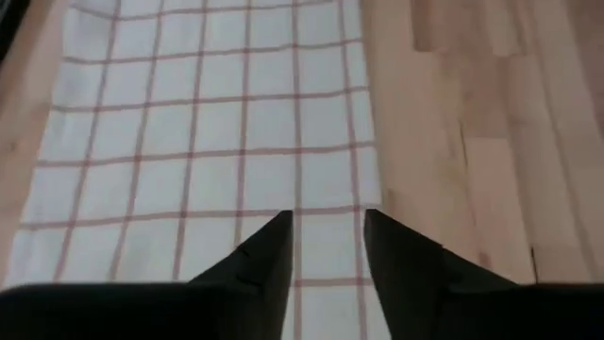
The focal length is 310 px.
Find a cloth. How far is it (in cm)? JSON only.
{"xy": [209, 133], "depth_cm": 33.5}
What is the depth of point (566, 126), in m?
0.319
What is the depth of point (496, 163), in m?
0.308
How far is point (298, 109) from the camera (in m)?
0.340
